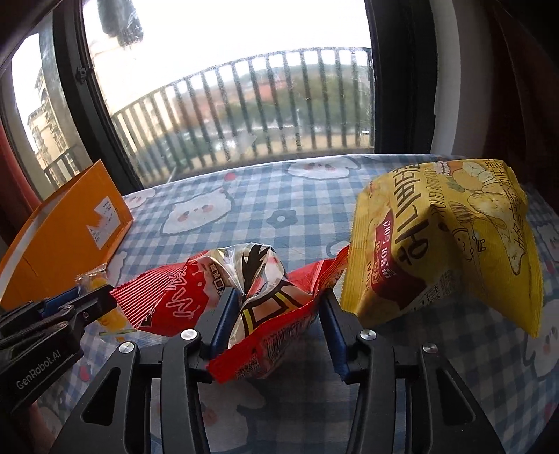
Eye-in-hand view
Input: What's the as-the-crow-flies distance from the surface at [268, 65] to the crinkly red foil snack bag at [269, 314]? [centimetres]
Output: about 49.6cm
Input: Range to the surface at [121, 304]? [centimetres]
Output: about 10.3cm
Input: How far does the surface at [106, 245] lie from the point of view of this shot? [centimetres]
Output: about 22.7cm
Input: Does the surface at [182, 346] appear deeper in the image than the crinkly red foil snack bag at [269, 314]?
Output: nope
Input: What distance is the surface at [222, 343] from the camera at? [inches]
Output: about 3.1in
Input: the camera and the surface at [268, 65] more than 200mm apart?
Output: yep
